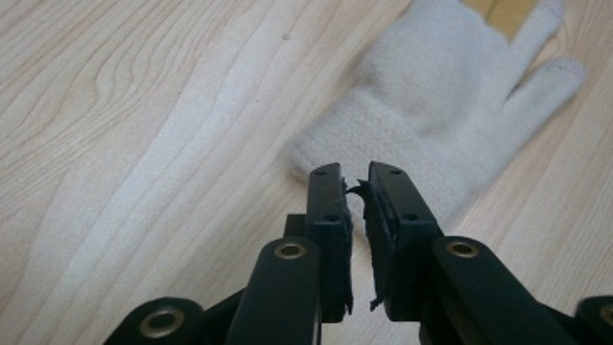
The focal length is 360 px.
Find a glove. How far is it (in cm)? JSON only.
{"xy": [439, 114], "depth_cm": 18.3}
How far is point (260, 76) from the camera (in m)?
0.18
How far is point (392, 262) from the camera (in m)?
0.08
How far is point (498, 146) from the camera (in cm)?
19.2
